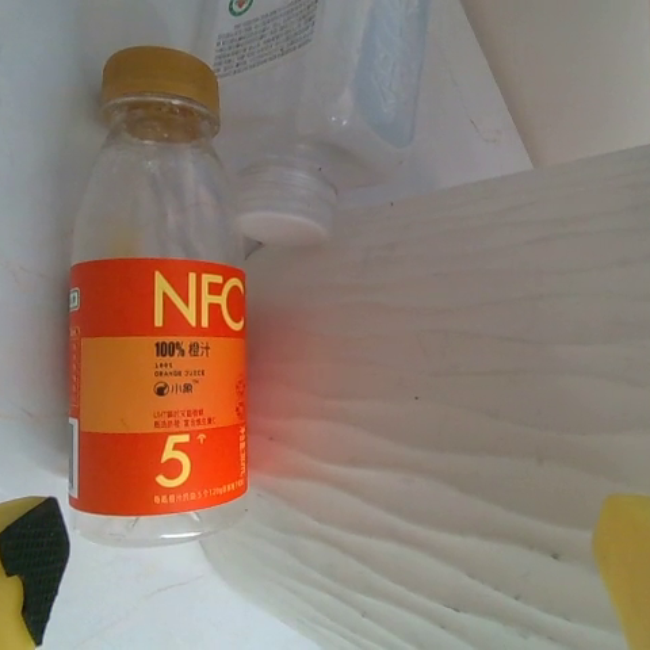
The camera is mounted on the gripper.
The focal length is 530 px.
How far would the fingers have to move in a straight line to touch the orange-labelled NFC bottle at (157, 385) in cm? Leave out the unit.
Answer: 7.9
